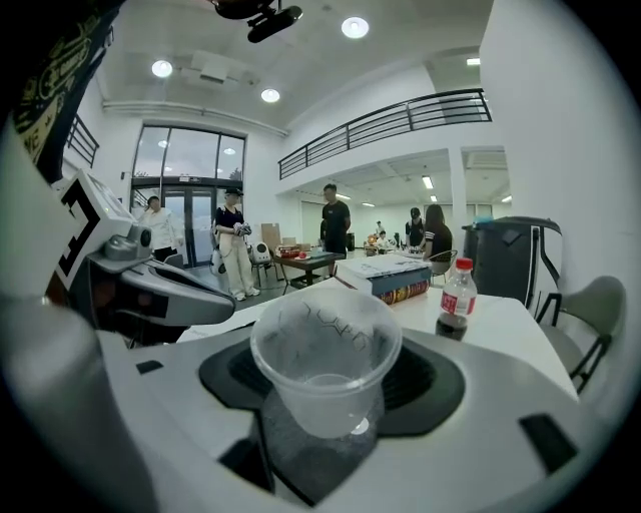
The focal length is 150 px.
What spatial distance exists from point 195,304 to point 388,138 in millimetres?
3626

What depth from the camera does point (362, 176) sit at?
3.882 meters

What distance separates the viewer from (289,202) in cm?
599.0

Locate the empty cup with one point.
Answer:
[327,350]

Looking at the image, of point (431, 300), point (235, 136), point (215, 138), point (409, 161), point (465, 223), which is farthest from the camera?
point (235, 136)

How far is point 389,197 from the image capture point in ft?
18.326

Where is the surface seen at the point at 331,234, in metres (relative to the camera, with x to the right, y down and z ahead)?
(0.079, -0.284, 2.345)

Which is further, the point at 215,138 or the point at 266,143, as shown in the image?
the point at 266,143

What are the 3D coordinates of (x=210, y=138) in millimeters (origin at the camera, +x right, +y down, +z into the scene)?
(-3841, -3817, 3586)

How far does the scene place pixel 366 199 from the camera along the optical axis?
231.57 inches

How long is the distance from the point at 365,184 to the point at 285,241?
353.1 cm

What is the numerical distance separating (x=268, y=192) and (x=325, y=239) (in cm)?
411.6

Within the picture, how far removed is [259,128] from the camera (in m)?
4.451

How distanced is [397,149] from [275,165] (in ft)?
15.055

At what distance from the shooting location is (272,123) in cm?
446.2

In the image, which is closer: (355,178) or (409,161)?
(409,161)

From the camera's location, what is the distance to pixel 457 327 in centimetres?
20.1

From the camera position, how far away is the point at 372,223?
6.324 m
